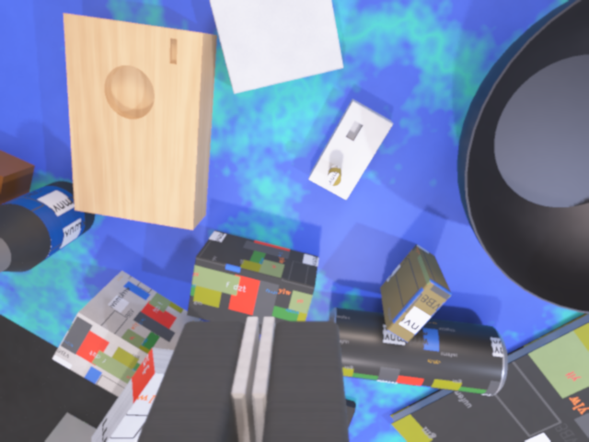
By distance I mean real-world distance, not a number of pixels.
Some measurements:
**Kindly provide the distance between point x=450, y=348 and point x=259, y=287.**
approximately 14.9 centimetres

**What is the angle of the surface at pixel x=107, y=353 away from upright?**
approximately 90°

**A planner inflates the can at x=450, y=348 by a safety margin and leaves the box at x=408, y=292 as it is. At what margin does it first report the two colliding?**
approximately 0.4 centimetres

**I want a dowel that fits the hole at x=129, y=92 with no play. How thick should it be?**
approximately 3.5 centimetres

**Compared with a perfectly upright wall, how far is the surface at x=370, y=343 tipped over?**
approximately 50°

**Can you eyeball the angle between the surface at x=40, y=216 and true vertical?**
approximately 1°

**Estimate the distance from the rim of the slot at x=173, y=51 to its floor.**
approximately 0.4 centimetres

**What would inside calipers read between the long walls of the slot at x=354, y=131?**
approximately 0.7 centimetres

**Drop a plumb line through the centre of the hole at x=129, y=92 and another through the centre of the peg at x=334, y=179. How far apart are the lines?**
approximately 15.0 centimetres

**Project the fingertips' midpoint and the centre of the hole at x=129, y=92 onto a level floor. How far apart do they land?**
approximately 13.4 centimetres

